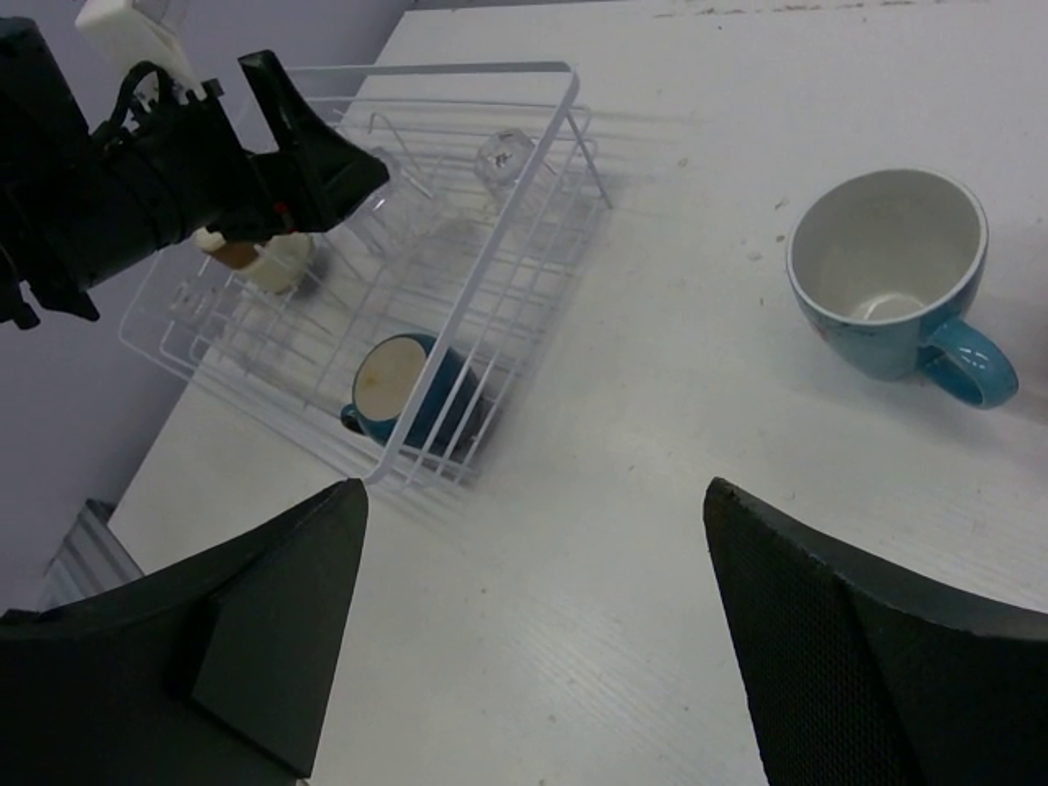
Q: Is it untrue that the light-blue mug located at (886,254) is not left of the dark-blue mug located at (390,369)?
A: no
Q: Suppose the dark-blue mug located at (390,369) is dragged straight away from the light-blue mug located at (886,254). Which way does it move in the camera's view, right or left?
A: left
